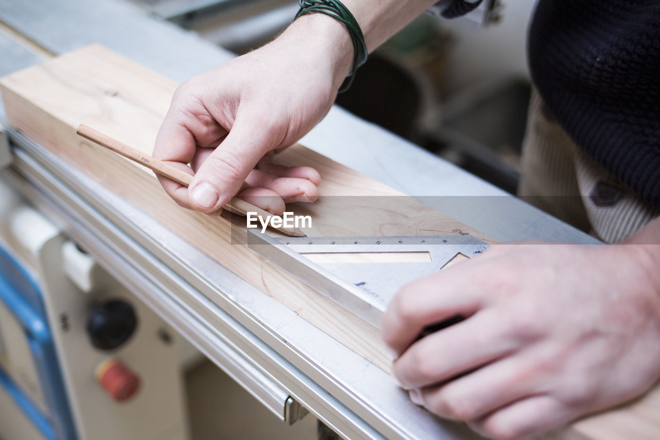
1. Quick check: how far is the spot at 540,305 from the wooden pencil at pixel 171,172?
approx 24.7 centimetres
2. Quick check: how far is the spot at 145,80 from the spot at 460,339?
approx 38.3 centimetres
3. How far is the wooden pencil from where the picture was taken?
Its depth is about 46.2 centimetres.
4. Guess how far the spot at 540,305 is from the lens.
35.0 centimetres, roughly.
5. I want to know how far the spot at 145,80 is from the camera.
Looks like 60.5 centimetres.
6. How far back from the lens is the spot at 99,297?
Somewhere near 65.4 centimetres.
